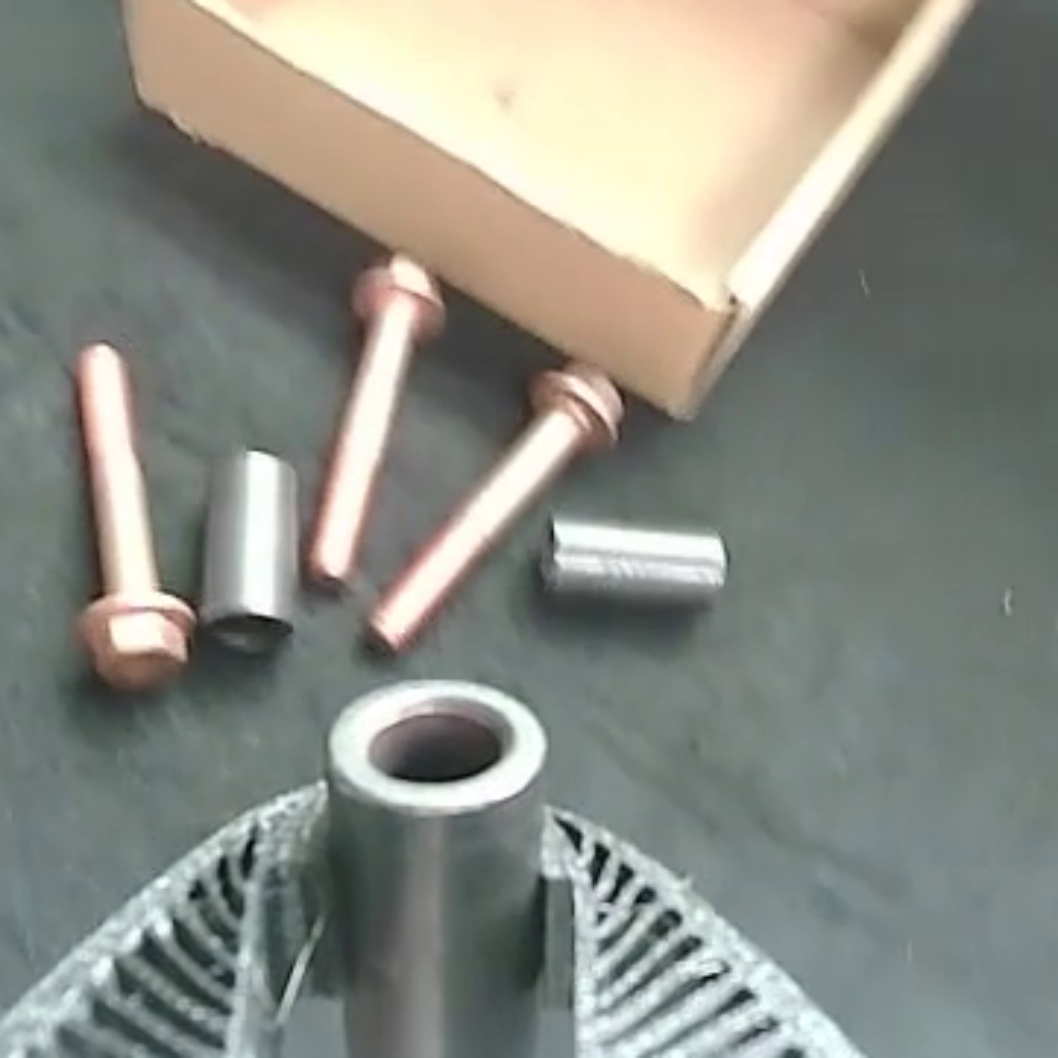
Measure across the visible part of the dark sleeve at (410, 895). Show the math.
True span ≈ 2.0 cm
Edge pixels: (325, 894), (545, 898)
Apparent span = sqrt((545 - 325)^2 + (898 - 894)^2) = 220 px
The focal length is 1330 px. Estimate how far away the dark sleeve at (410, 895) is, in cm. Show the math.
Depth = focal length * true span / apparent span = 1330 * 2.0 / 220 = 12.1 cm
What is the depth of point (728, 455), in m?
0.314
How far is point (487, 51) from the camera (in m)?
0.355
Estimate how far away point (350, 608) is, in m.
0.277
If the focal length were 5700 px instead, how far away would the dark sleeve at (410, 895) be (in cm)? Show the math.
Depth = focal length * true span / apparent span = 5700 * 2.0 / 220 = 51.8 cm
